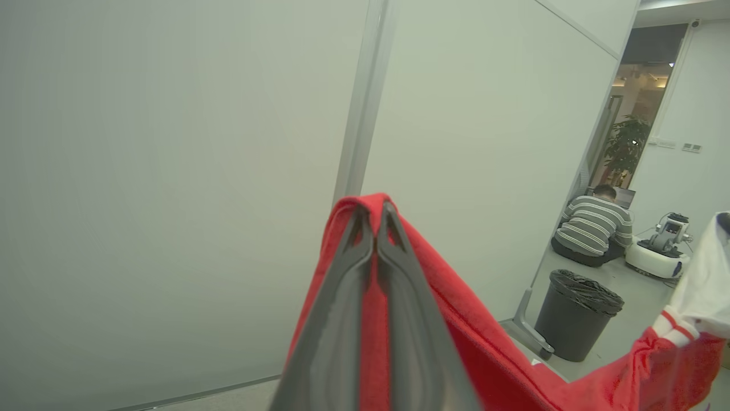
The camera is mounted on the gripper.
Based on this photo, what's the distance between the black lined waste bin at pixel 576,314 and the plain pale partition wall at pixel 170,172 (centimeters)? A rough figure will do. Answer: 152 cm
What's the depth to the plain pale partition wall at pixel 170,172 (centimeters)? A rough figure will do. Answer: 51 cm
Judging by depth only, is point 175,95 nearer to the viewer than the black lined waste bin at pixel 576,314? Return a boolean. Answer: true
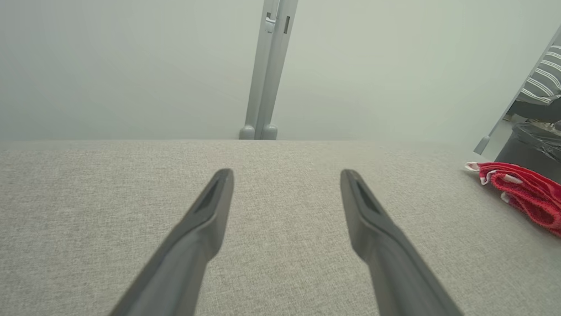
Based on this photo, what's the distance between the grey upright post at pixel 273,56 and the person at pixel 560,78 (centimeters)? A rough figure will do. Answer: 268 cm
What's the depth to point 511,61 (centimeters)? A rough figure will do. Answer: 92 cm
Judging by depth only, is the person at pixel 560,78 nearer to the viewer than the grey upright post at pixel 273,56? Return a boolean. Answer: false
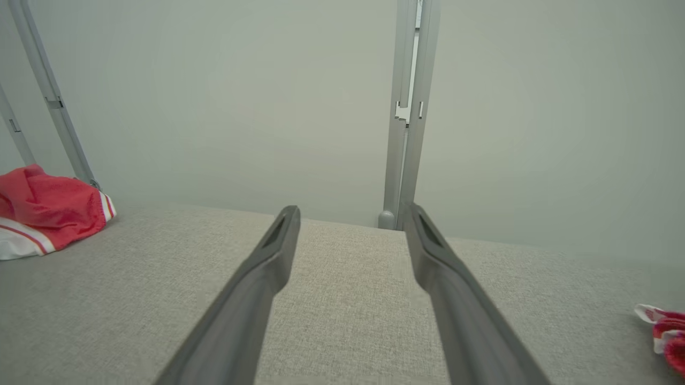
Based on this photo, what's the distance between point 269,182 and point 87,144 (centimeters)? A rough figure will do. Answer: 62 cm
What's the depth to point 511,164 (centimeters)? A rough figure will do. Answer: 55 cm
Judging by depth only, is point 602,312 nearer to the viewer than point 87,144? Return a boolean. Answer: true
